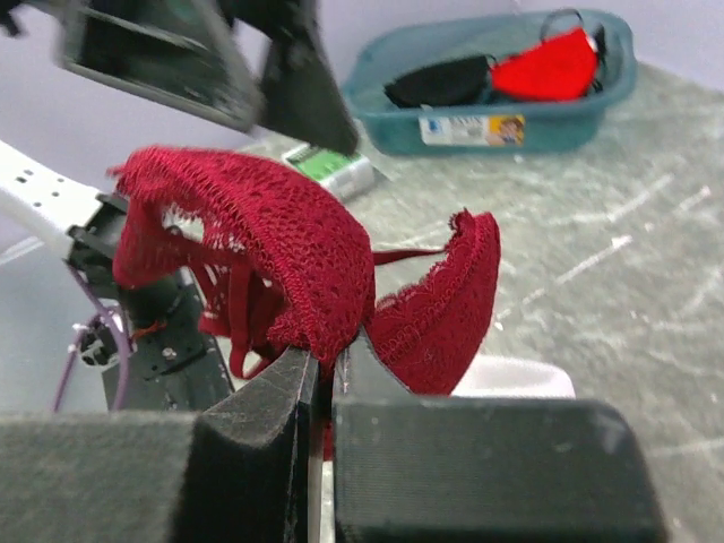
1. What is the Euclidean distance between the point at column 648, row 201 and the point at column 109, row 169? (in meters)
about 0.735 meters
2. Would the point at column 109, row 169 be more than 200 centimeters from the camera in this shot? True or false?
false
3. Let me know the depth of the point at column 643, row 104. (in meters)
about 0.650 meters
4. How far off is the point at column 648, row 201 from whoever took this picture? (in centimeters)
about 53.9 centimeters
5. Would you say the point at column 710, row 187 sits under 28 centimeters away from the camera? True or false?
false
